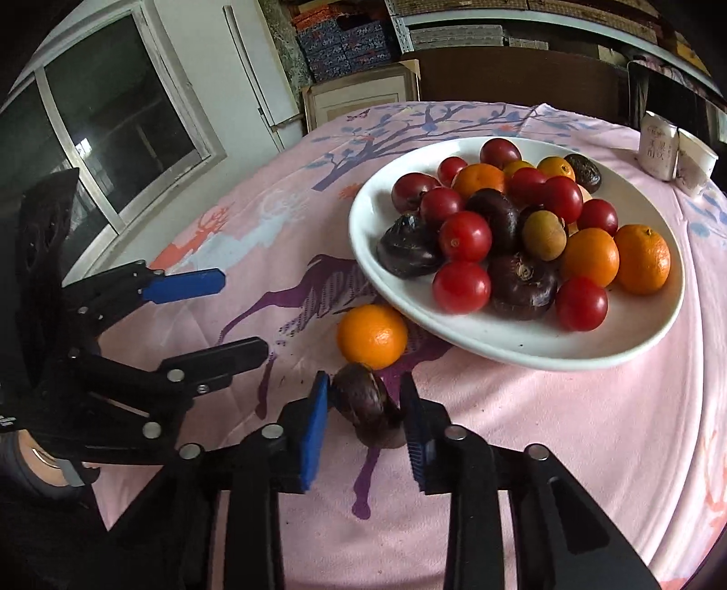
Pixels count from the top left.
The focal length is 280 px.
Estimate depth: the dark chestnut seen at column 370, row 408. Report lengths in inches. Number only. 4.2
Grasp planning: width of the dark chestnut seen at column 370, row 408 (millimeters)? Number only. 20
